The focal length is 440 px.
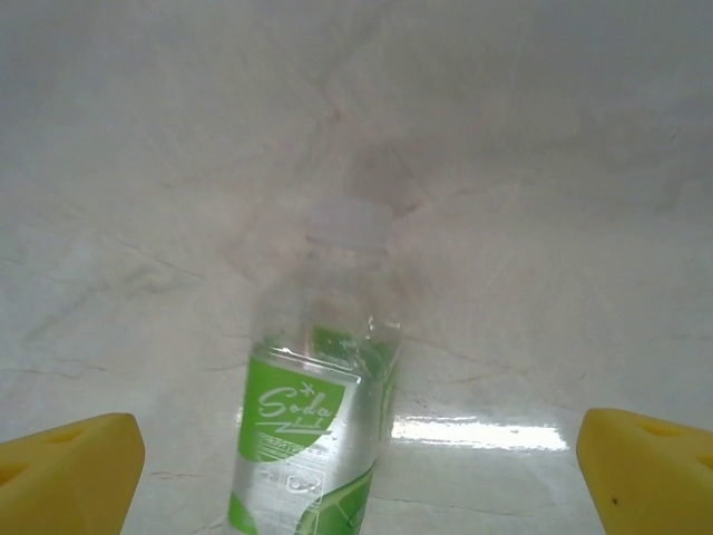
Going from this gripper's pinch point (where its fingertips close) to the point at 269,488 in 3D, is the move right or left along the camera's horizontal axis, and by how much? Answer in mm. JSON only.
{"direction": "left", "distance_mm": 33}

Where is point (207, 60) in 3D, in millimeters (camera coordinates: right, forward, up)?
(-71, 215, 103)

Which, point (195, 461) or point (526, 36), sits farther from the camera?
point (195, 461)

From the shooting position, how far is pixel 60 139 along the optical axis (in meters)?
0.241

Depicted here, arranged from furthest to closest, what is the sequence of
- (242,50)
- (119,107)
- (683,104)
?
(119,107) → (242,50) → (683,104)

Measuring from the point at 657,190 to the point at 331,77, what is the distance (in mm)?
146

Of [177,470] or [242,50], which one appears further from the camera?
[177,470]

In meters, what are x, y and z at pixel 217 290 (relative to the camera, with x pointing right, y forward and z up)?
(-0.069, 0.227, -0.011)

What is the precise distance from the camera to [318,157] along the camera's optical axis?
0.206 meters

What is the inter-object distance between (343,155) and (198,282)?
10.0 centimetres

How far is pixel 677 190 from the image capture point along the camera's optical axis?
0.172 m

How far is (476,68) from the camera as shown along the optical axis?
7.30 inches

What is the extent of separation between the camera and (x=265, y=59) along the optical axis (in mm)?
208

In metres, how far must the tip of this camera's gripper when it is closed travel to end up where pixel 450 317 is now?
0.115

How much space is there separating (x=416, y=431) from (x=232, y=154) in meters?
0.162

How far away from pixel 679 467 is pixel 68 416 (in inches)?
11.74

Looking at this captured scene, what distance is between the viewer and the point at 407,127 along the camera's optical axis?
195 millimetres

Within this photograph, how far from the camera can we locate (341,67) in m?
0.199

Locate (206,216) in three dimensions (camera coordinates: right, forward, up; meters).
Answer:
(-0.074, 0.224, 0.027)

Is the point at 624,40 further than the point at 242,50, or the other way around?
the point at 242,50

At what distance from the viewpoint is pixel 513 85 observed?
18.3cm

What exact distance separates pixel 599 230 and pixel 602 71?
0.208 feet

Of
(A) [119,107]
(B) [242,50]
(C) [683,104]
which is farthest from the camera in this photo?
(A) [119,107]

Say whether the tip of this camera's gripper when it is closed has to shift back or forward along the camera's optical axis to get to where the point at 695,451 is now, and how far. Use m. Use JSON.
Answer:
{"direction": "back", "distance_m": 0.023}

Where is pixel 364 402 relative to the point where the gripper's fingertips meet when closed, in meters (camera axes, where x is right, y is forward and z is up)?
(0.004, 0.069, -0.014)

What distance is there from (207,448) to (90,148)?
6.92 inches

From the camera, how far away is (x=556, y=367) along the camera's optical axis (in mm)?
190
